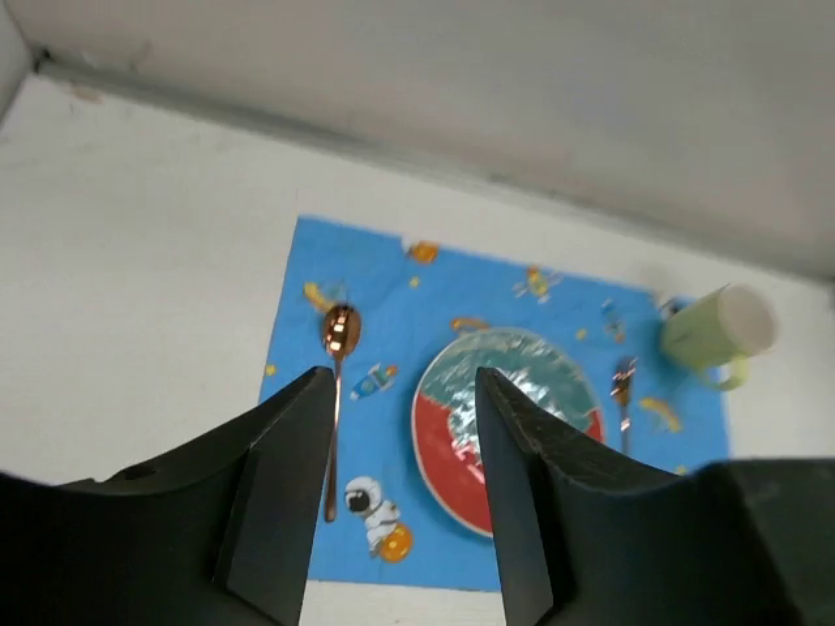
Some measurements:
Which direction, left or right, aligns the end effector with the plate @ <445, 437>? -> right
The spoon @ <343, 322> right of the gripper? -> no
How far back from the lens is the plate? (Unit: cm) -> 51.0 cm
